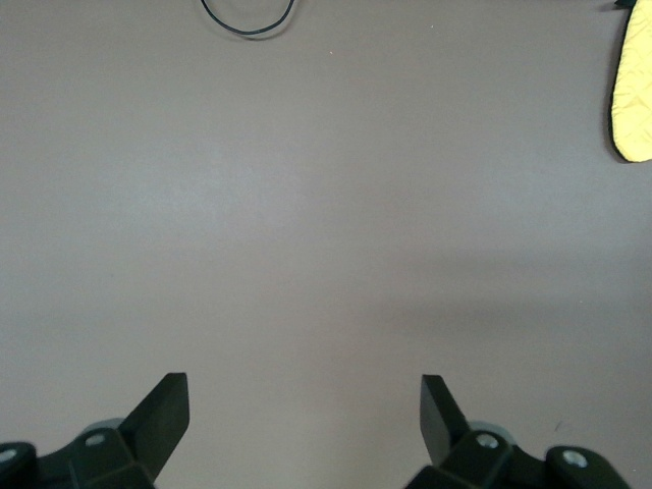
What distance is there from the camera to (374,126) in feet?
1.97

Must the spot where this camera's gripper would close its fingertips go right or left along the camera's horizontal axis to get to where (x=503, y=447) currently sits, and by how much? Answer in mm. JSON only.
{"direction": "right", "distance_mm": 56}

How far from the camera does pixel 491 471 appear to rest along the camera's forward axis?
93 mm

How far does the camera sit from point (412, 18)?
0.59 meters

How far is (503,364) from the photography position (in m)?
0.62

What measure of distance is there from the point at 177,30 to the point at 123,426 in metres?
0.64

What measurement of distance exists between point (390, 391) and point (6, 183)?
27.46 inches

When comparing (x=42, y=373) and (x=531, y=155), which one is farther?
(x=42, y=373)

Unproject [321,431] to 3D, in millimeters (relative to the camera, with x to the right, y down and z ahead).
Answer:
(-13, 296, 637)

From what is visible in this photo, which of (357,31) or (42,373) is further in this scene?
(42,373)

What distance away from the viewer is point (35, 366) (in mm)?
646

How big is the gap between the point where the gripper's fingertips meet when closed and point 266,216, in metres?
0.47

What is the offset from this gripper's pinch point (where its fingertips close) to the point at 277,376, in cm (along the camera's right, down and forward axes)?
(-7.2, 14.2, 46.8)

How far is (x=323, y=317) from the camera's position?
62.2 cm

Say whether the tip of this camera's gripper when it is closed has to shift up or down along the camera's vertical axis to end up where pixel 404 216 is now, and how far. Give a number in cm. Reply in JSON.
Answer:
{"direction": "up", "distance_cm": 11.2}

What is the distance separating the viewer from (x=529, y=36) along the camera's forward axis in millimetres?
584

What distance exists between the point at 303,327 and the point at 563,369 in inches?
16.39

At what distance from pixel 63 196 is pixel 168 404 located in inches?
24.79

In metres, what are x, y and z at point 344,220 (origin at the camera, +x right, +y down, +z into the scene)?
(0.024, -0.044, 0.610)

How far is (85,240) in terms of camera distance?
62.8 centimetres

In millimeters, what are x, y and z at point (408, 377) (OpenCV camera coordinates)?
(125, 204, 625)

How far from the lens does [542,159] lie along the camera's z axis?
0.60m

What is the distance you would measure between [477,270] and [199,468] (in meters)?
0.56

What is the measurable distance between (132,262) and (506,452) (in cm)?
63.9

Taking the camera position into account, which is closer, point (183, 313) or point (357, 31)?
point (357, 31)
